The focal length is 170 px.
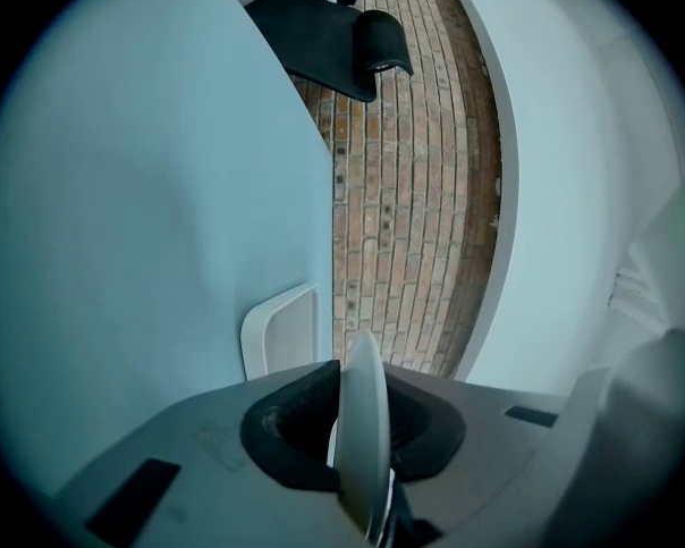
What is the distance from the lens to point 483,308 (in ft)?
2.021

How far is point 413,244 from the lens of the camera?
642 millimetres

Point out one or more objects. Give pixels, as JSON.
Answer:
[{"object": "white plate", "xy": [363, 443]}]

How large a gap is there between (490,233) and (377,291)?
0.558m

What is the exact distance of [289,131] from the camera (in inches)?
9.09

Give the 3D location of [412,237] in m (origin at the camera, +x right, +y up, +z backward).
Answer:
(0.272, 0.143, -0.635)

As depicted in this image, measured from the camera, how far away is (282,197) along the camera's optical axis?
0.245 meters

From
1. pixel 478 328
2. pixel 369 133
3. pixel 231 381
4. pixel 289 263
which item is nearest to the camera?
pixel 231 381

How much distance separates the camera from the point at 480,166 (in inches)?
20.32

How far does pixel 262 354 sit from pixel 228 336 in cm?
3.9

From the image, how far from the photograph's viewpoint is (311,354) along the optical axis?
0.370 m

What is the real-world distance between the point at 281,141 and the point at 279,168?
0.148ft

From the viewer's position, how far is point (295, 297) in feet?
0.781

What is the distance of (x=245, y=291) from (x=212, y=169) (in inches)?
4.83

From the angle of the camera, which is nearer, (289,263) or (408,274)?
(289,263)

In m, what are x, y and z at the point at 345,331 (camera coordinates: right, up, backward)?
(0.013, -0.273, -0.783)

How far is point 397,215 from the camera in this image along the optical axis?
24.31 inches
